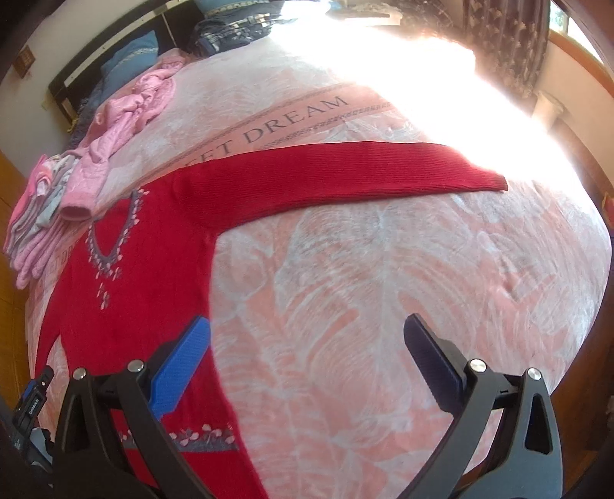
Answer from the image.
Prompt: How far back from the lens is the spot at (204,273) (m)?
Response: around 0.272 m

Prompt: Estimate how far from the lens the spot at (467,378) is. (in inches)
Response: around 2.4 in

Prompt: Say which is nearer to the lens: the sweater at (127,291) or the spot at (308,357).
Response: the spot at (308,357)

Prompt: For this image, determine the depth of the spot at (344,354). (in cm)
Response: around 21.3 cm

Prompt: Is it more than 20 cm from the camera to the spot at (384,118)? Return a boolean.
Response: true

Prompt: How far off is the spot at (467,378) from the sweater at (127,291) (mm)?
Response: around 397 mm

